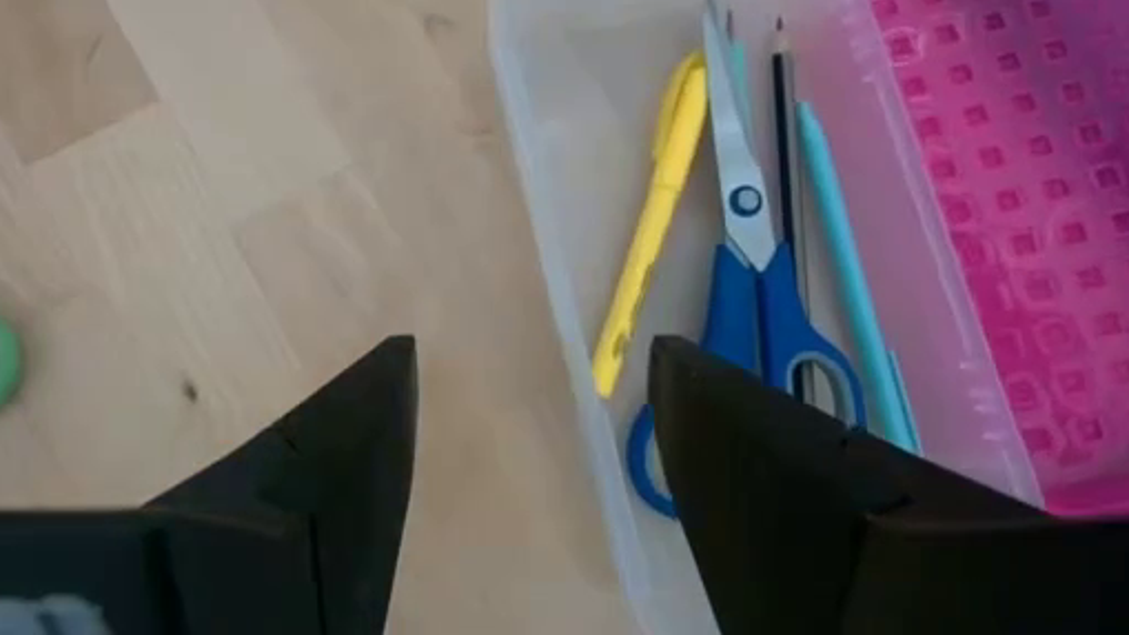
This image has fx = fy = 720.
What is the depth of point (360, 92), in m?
0.253
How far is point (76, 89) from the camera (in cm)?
24.0
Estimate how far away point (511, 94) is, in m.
0.250
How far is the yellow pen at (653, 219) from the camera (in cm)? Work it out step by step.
Actual size ~ 13.0 cm
Edges: (607, 397), (698, 52)
Size in the image = sqrt((698 - 607)**2 + (397 - 52)**2) = 357 px
Depth = focal length * actual size / size in the image = 720 * 13.0 / 357 = 26.2 cm
